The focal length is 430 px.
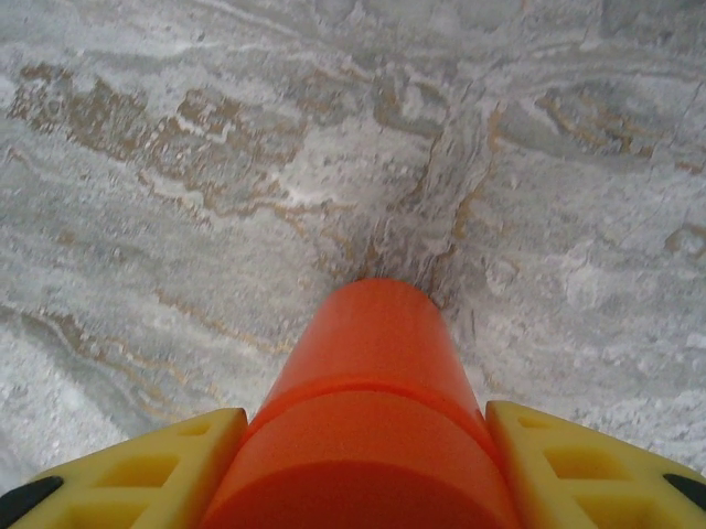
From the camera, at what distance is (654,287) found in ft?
0.486

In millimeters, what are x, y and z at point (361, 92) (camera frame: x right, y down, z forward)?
(2, -61, 152)

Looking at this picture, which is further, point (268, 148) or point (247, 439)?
point (268, 148)

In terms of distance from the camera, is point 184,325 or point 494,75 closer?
point 494,75

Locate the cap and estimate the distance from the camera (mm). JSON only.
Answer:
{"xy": [368, 442], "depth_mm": 58}

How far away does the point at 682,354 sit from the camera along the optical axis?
0.494 feet

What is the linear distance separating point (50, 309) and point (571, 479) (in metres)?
0.210

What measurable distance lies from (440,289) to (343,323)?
63mm

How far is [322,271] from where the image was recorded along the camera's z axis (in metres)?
0.166

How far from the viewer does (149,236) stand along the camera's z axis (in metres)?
0.175

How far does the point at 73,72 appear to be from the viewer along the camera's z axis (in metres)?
0.168

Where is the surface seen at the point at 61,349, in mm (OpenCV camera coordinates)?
(-132, 38, 192)

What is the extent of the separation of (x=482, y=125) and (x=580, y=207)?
0.044 meters

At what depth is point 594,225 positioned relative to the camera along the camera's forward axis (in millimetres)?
148

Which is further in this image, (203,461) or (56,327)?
(56,327)

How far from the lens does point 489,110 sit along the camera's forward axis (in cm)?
14.7

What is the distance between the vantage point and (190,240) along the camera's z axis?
0.173 metres

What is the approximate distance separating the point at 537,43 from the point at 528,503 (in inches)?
5.40
